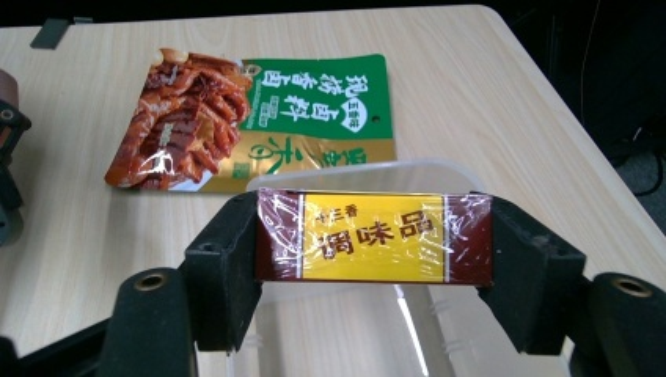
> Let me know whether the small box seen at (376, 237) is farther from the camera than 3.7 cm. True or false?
true
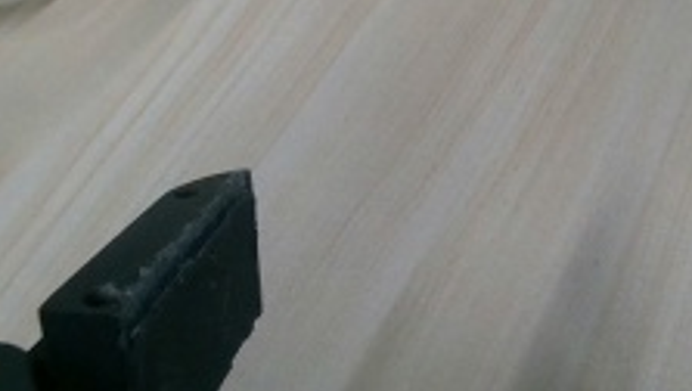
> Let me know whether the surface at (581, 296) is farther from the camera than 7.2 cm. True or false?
true
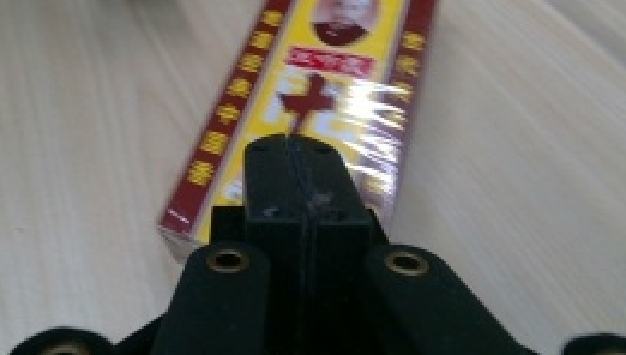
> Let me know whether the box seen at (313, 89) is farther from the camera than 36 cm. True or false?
false
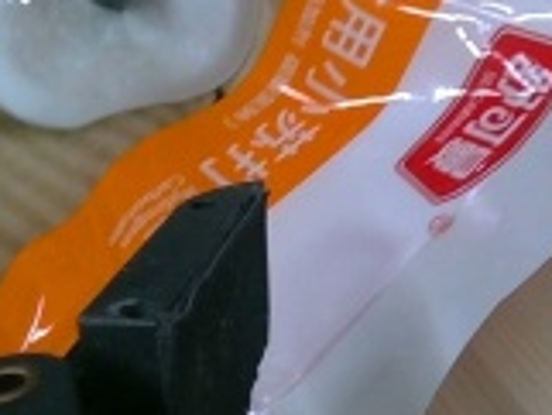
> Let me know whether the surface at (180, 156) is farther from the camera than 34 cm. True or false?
false
